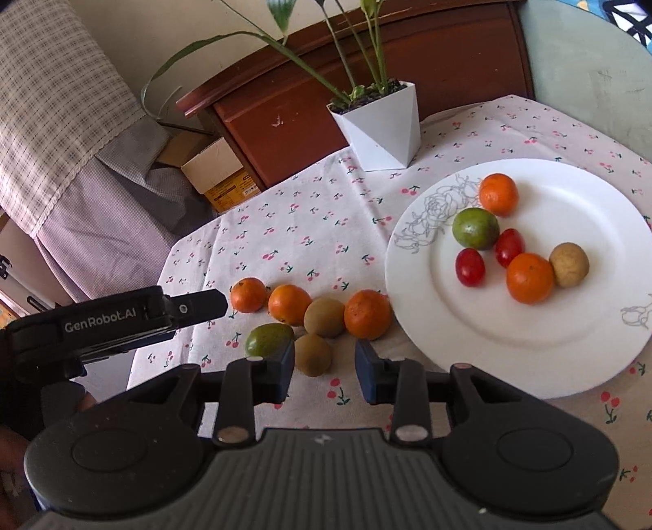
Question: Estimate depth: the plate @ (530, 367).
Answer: Approximately 0.120 m.

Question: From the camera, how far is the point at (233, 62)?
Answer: Approximately 0.589 m.

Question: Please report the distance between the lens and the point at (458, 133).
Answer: Approximately 0.310 m.

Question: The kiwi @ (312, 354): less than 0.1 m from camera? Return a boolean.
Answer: False

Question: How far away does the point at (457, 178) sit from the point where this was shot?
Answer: Approximately 0.230 m.

